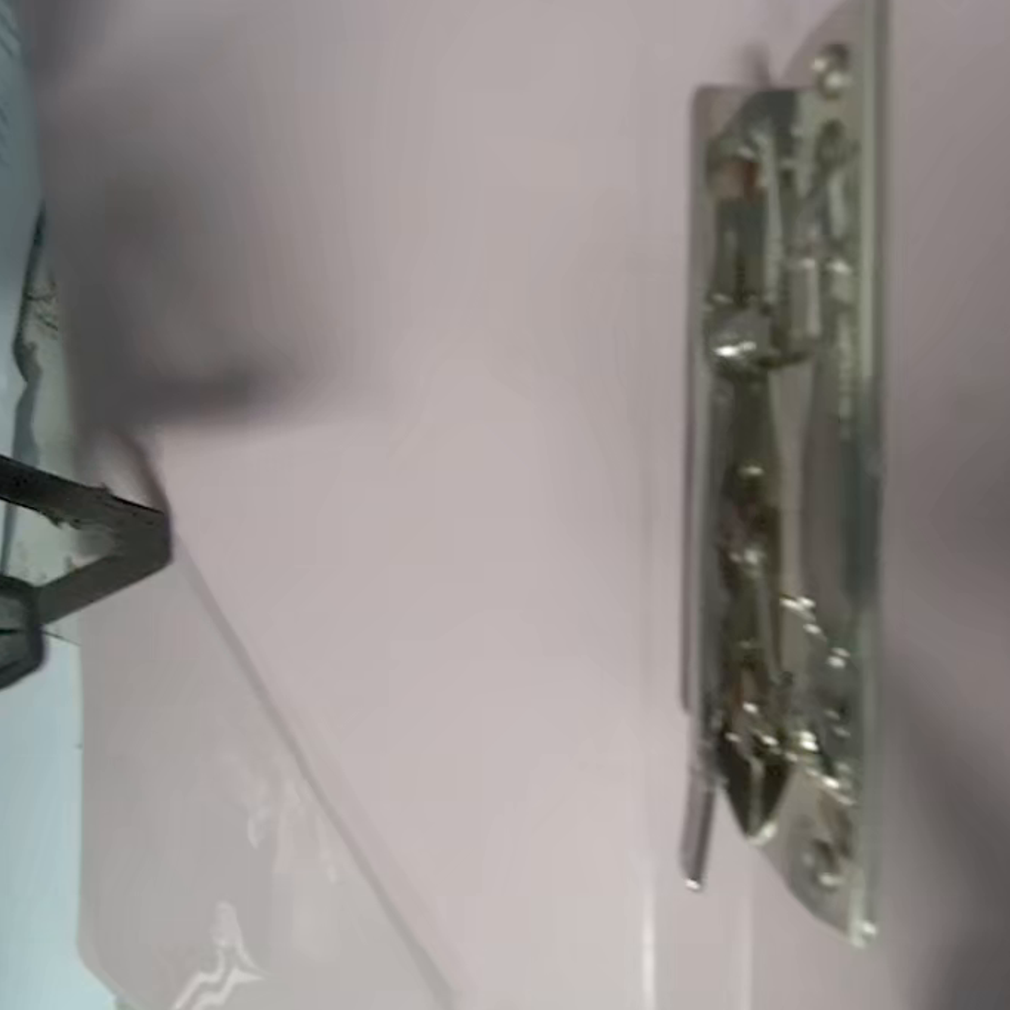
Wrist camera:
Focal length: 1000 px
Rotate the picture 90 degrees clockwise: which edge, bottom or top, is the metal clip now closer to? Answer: bottom
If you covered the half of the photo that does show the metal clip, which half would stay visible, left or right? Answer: left
